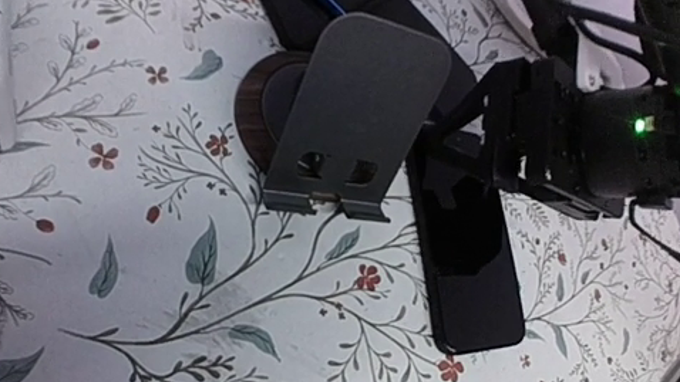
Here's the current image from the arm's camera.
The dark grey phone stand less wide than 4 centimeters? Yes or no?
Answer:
no
